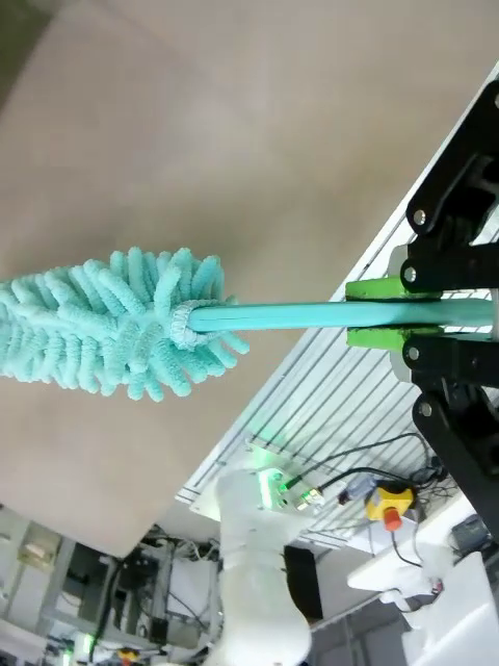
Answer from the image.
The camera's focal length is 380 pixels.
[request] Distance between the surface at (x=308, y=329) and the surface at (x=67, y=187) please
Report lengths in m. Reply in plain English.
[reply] As the crow flies, the surface at (x=308, y=329) to the surface at (x=67, y=187) is 0.37 meters.
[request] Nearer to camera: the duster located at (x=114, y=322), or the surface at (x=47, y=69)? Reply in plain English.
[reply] Of the duster located at (x=114, y=322) and the surface at (x=47, y=69), the lower depth value goes to the duster located at (x=114, y=322).
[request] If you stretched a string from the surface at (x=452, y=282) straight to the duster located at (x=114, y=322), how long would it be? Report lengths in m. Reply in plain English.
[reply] The surface at (x=452, y=282) and the duster located at (x=114, y=322) are 0.13 meters apart.
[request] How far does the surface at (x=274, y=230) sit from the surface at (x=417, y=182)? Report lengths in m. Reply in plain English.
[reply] From the surface at (x=417, y=182) to the surface at (x=274, y=230) it is 0.15 meters.
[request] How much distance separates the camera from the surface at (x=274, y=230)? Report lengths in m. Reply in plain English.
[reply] The estimated depth of the surface at (x=274, y=230) from the camera is 0.36 meters.
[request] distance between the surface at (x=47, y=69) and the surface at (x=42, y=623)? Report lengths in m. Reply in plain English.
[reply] The segment joining the surface at (x=47, y=69) and the surface at (x=42, y=623) has a length of 1.92 meters.
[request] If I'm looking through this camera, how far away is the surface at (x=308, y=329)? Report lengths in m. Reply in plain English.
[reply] In camera coordinates, the surface at (x=308, y=329) has a depth of 0.55 meters.
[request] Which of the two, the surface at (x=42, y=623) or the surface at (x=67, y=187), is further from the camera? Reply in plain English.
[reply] Of the two, the surface at (x=42, y=623) and the surface at (x=67, y=187), the farther is the surface at (x=42, y=623).
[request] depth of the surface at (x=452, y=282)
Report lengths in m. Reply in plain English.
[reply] Relative to the camera, the surface at (x=452, y=282) sits at a depth of 0.08 meters.
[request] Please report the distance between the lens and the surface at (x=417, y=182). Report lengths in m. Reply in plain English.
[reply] The distance from the camera to the surface at (x=417, y=182) comes out to 0.33 meters.
